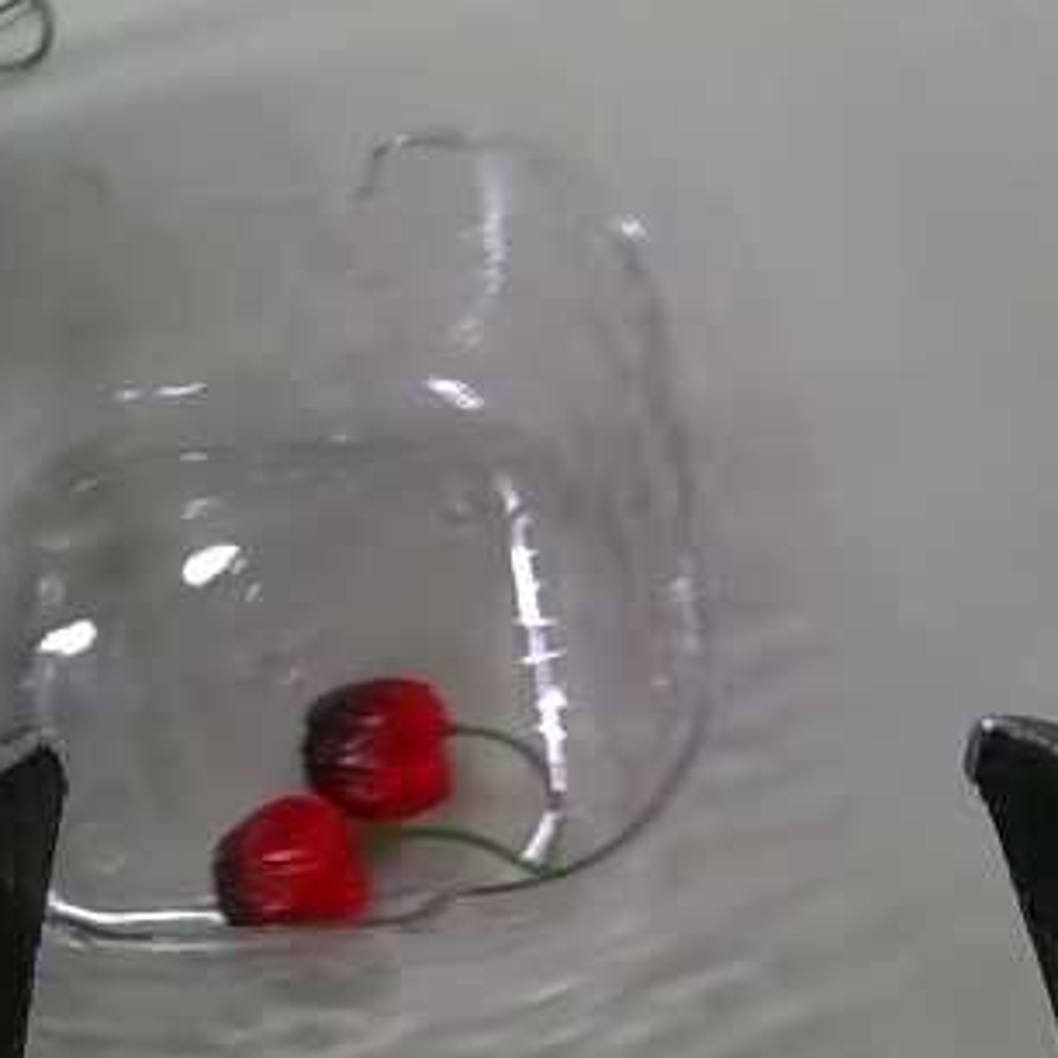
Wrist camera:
camera to the red cherry seen at column 288, row 862 distance pls
A rough figure will do.
Answer:
253 mm
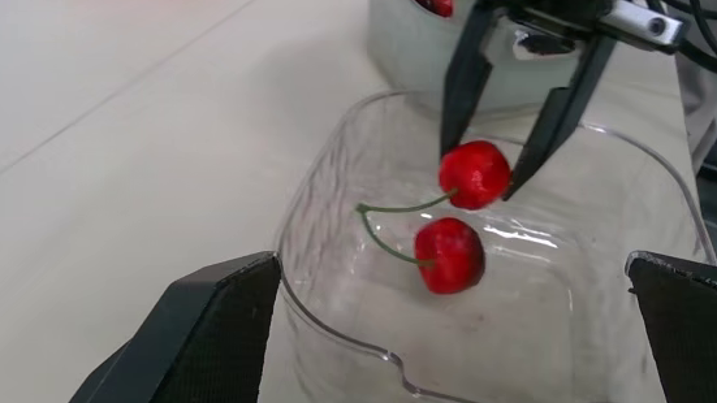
camera to the cherry seen at column 474, row 169 distance pls
A rough figure will do.
Answer:
215 mm
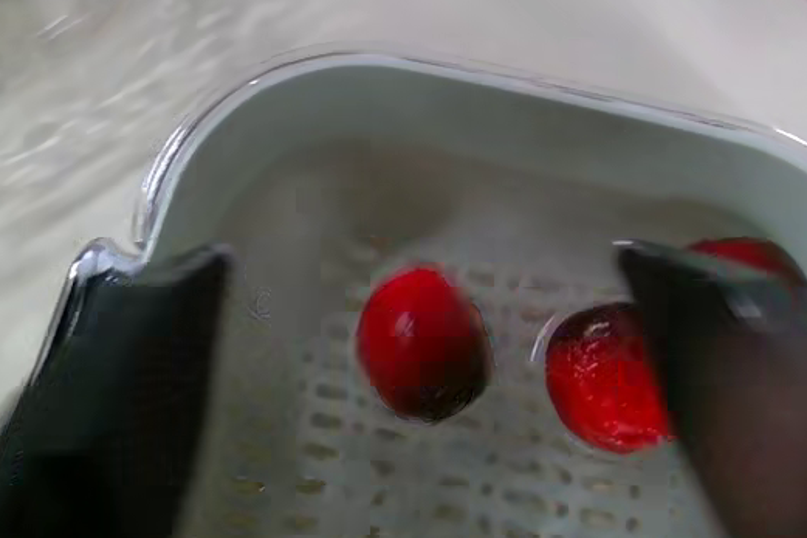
camera to the red cherry seen at column 423, row 348 distance pls
A rough figure will do.
Answer:
118 mm
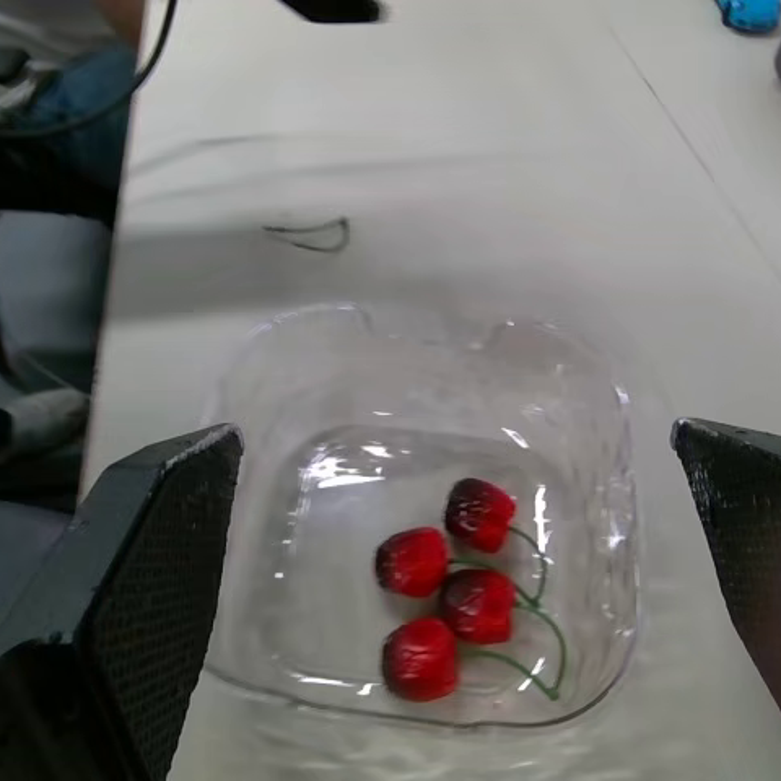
camera to the red cherry seen at column 418, row 663 distance pls
A rough figure will do.
Answer:
230 mm
